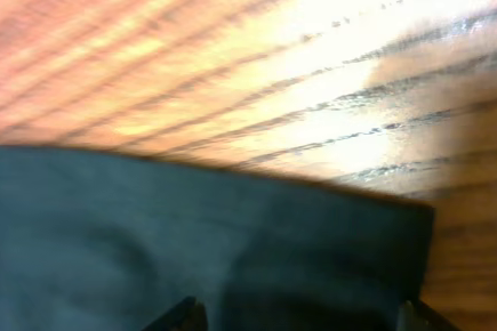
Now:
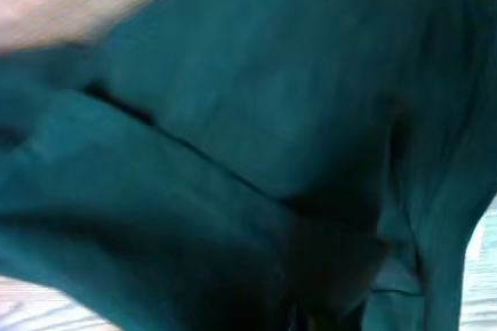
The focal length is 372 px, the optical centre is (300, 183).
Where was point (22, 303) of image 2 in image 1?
out of view
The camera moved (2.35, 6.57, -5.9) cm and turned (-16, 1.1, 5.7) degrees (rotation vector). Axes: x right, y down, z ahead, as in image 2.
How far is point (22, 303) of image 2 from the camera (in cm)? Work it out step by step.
Match in image 1: out of view, so can't triangulate
Depth by eye ~ 36.3 cm
